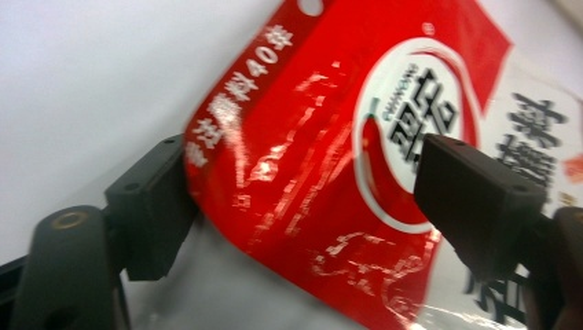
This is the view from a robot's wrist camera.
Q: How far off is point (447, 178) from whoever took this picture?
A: 8.7 cm
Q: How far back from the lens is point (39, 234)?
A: 6.0 cm
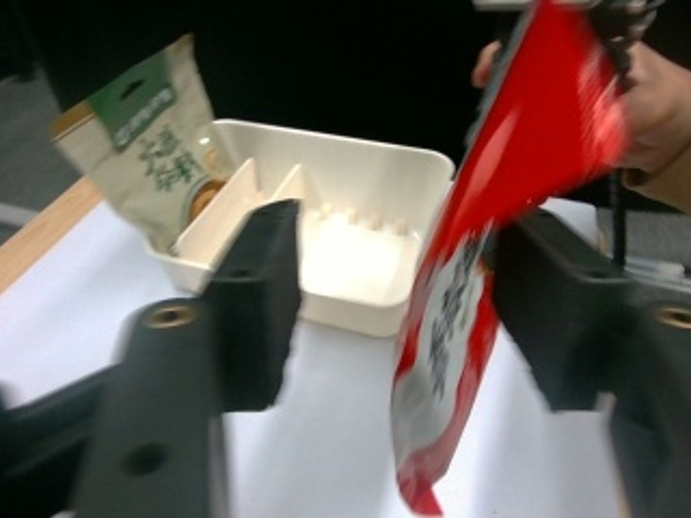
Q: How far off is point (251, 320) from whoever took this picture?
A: 8.3 cm
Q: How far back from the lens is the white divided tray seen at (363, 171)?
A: 42.1 cm
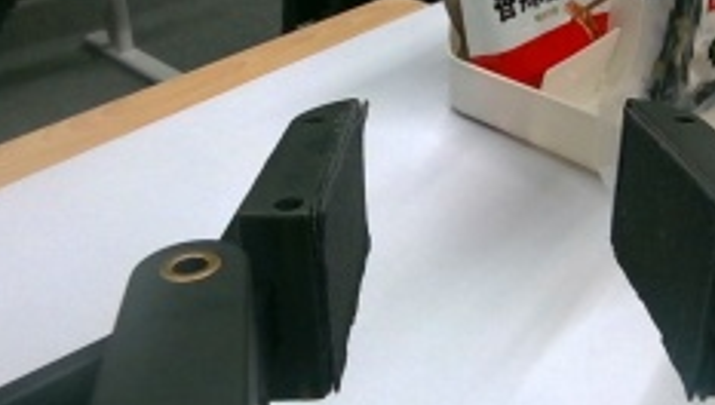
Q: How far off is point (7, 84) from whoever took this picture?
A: 189.1 cm
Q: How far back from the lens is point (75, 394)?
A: 7.6 cm
